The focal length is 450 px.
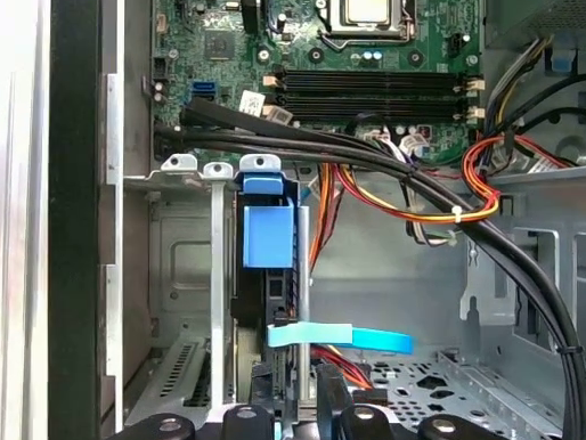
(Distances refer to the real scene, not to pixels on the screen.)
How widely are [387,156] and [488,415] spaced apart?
0.159 metres

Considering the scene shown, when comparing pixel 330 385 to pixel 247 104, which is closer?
pixel 330 385

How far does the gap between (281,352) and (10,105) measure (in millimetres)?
287

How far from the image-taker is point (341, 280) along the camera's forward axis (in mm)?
352

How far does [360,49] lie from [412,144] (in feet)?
0.266

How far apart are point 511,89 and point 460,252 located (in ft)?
0.421

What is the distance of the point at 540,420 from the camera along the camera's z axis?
260mm

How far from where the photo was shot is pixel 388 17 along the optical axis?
0.330 meters

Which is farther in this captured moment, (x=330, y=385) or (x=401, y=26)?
(x=401, y=26)

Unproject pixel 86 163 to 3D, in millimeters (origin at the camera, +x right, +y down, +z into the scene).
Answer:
(-79, -21, 167)

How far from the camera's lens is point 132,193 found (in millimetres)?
277

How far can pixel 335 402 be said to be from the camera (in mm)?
122

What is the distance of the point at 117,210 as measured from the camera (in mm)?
175

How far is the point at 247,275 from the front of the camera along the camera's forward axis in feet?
0.639

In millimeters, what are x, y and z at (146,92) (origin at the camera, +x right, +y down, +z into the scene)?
(-101, -88, 304)

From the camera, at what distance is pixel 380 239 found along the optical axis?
35.5cm

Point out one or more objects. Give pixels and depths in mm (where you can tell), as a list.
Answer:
- disk (271, 301): 196 mm
- light blue flat cable (344, 335)

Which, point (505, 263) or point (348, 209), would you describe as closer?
point (505, 263)
